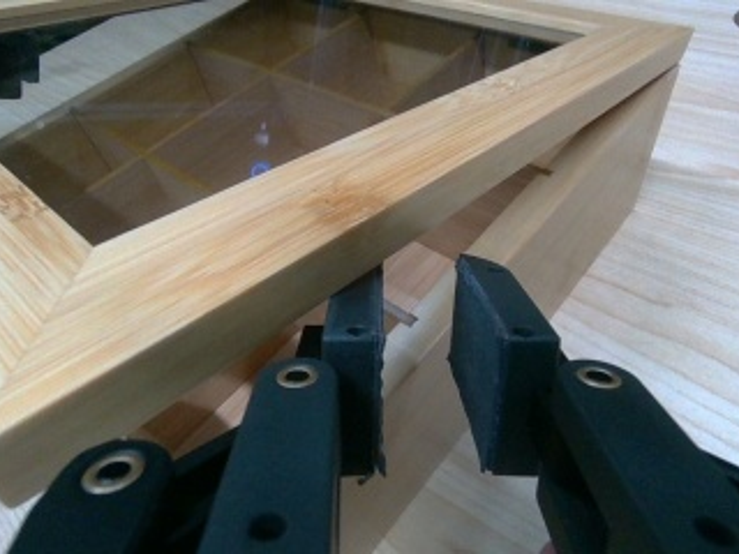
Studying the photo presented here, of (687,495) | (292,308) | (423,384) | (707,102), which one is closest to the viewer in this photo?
(687,495)

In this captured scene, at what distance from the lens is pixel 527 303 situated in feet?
0.271

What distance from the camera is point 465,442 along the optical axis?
0.596ft

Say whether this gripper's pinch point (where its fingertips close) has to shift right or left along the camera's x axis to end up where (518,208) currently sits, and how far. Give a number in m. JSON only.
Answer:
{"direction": "right", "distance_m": 0.035}

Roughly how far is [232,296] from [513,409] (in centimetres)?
4.6

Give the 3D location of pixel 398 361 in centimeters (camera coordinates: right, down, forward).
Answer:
(0.6, 1.9, 11.2)

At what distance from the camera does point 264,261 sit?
0.078 m

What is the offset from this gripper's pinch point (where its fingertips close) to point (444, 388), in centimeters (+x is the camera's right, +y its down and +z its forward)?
(1.2, 2.4, 2.6)

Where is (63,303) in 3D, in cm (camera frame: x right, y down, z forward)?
(-4.4, 0.4, 7.2)

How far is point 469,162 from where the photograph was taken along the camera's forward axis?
104 millimetres

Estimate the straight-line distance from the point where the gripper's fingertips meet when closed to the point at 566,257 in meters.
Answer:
0.098

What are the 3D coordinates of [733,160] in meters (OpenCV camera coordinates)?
(0.183, -0.059, 0.251)

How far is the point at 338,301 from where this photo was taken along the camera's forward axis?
0.085 m

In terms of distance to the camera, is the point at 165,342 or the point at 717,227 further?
the point at 717,227

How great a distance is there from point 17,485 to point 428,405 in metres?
0.092

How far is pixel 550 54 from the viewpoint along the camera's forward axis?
174 millimetres

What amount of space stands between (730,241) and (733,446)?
97 mm

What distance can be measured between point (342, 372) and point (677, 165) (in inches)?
9.93

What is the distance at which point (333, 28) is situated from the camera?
266 mm

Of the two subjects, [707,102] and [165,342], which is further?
[707,102]

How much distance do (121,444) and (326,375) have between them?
2.7 cm

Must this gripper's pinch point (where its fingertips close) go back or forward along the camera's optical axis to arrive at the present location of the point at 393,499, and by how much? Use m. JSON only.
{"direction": "forward", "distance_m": 0.045}

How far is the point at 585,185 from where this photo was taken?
0.165 m

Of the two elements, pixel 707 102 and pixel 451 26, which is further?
pixel 707 102

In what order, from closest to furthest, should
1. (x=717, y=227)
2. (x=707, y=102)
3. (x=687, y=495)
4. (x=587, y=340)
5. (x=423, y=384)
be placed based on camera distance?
(x=687, y=495), (x=423, y=384), (x=587, y=340), (x=717, y=227), (x=707, y=102)

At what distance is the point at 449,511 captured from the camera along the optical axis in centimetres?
16.8

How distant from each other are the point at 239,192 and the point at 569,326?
0.525ft
